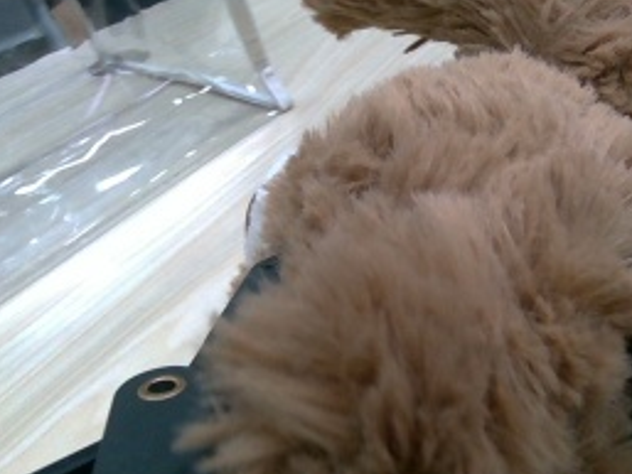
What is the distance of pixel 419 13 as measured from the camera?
0.16m

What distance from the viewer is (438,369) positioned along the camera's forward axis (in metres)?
0.06

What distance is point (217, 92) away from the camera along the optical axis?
1.264ft

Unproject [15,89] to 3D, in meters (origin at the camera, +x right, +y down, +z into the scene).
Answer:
(-0.230, -0.114, 0.452)

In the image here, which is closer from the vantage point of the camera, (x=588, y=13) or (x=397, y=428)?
(x=397, y=428)

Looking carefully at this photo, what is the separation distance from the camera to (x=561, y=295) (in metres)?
0.07

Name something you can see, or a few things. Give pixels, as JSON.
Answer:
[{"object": "furry limb", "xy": [458, 266]}]

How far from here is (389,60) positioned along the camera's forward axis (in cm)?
38.0

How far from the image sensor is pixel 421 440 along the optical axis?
0.06 metres

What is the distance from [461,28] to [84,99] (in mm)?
338

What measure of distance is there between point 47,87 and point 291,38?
192mm

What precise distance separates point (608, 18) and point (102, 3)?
0.36m

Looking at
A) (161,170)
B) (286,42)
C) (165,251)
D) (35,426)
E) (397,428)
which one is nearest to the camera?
(397,428)

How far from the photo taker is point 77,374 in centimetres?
22.2

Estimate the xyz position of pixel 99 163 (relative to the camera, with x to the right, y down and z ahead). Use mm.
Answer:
(-128, -44, 342)

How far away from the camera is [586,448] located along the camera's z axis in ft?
0.21

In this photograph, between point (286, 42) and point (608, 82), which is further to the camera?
point (286, 42)

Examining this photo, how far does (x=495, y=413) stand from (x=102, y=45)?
44.0 cm
